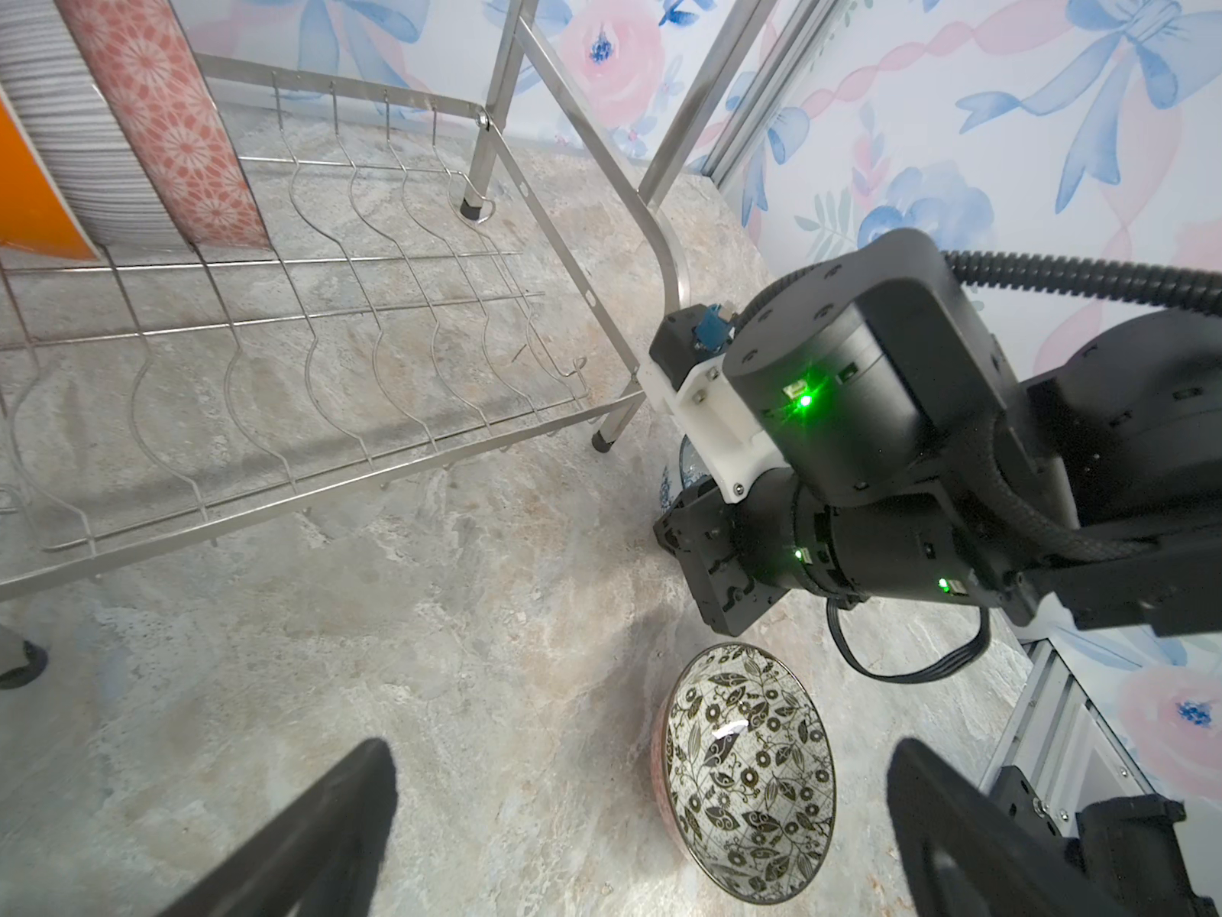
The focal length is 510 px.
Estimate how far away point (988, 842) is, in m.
0.071
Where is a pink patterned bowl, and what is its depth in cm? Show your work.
Position in the image: (127, 33)
Opposite edges: (129, 140), (212, 99)
Apparent size = sqrt((212 - 129)^2 + (140 - 99)^2) = 93 px
True size: about 3.5 cm
Depth = focal length * true size / apparent size = 510 * 3.5 / 93 = 19.2 cm
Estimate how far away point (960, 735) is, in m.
0.460
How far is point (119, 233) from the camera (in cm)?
21.7
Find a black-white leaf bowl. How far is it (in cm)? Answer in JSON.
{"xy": [743, 753], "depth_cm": 33.0}
